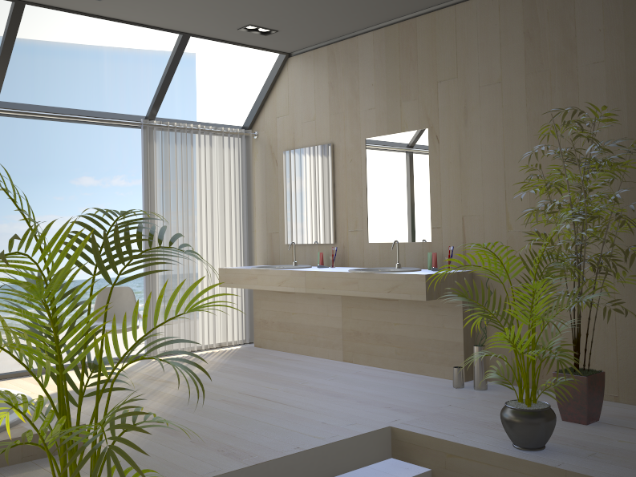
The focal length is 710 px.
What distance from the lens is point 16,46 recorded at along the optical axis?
15.1m

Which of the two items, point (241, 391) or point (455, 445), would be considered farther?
point (241, 391)

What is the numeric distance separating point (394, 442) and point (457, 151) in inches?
88.8

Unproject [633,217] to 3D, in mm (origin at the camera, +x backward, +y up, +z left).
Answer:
(-4296, 126, -1873)

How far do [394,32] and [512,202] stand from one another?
5.67ft

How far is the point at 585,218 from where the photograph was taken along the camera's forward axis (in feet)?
12.6

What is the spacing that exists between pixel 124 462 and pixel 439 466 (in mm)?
1569

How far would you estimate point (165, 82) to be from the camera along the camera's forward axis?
19.9 feet

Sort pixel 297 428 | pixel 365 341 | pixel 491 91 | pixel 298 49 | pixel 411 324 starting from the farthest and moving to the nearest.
pixel 298 49, pixel 365 341, pixel 411 324, pixel 491 91, pixel 297 428

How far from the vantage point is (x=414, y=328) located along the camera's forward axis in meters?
5.37

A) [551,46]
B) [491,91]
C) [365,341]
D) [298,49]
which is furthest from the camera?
[298,49]

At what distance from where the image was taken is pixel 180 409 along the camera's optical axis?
14.4ft

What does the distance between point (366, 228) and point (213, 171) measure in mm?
1667

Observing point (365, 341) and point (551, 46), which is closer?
point (551, 46)

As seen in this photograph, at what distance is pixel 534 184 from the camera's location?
4.01 m

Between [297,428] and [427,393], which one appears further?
[427,393]

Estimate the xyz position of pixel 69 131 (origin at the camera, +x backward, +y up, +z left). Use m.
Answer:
(-15.67, 2.41, 5.58)

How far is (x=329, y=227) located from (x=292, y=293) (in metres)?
0.71

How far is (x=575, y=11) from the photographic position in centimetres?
452

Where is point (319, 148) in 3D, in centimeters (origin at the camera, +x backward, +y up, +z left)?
(-625, 79, -1)

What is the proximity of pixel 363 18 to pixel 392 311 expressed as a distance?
231 centimetres

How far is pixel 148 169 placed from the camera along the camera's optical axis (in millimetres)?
6132

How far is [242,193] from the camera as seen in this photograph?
270 inches
